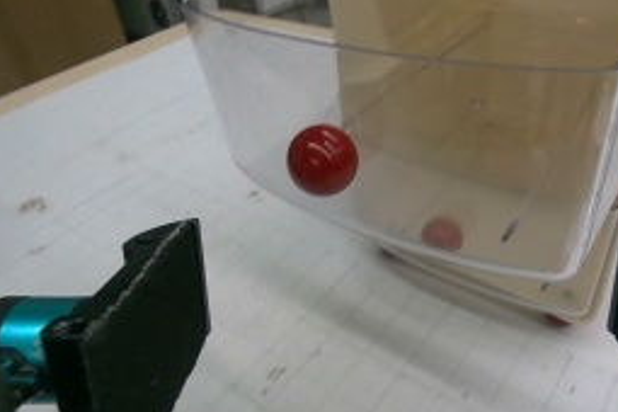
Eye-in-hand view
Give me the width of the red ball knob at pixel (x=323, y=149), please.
1.6 centimeters, roughly.
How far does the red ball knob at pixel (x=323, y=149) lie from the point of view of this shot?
Somewhere near 12.2 centimeters.
